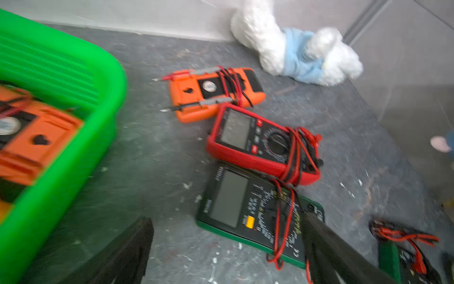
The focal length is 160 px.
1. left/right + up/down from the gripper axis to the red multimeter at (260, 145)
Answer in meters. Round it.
0.05 m right and 0.03 m down
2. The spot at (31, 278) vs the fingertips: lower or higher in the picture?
lower
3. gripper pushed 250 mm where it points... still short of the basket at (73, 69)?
no
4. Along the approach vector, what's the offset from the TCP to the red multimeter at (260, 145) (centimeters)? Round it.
14 cm
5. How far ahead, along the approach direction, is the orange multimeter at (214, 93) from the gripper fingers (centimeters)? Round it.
21 cm
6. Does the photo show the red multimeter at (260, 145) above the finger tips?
yes
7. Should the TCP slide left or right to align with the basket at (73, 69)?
left
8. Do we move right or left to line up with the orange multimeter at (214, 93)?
left
